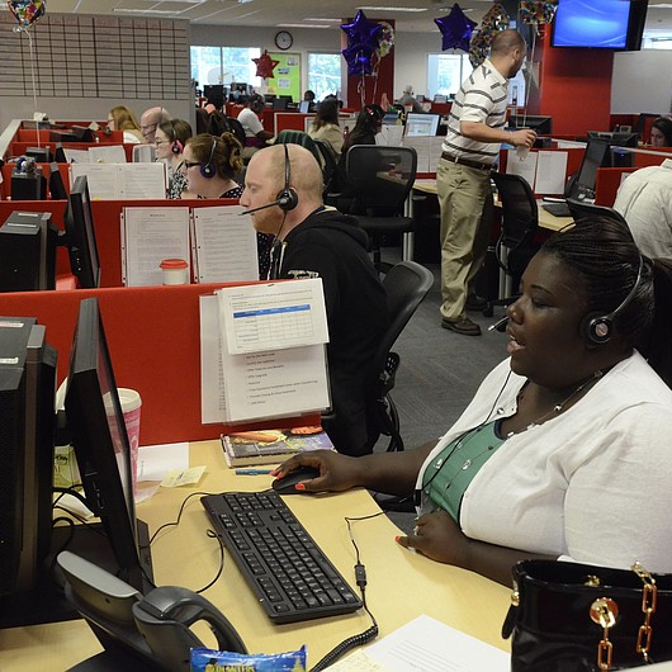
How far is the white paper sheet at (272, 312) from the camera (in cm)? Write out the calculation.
Endpoints: (222, 321), (326, 307)
True size ~ 21.9 cm
Size in pixels = sqrt((326 - 222)**2 + (321 - 307)**2) = 105 px
Focal length ~ 950 px
Depth = focal length * true size / size in pixels = 950 * 21.9 / 105 = 198.1 cm
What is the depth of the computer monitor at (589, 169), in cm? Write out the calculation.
Endpoints: (597, 138), (577, 199)
True size ~ 40.0 cm
Size in pixels = sqrt((597 - 577)**2 + (199 - 138)**2) = 64 px
Depth = focal length * true size / size in pixels = 950 * 40.0 / 64 = 593.8 cm
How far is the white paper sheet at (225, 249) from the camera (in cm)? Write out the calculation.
Endpoints: (226, 205), (225, 283)
True size ~ 28.9 cm
Size in pixels = sqrt((226 - 225)**2 + (283 - 205)**2) = 78 px
Depth = focal length * true size / size in pixels = 950 * 28.9 / 78 = 352.0 cm
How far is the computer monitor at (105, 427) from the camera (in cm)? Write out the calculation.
Endpoints: (81, 301), (145, 593)
True size ~ 38.7 cm
Size in pixels = sqrt((145 - 81)**2 + (593 - 301)**2) = 299 px
Depth = focal length * true size / size in pixels = 950 * 38.7 / 299 = 123.0 cm
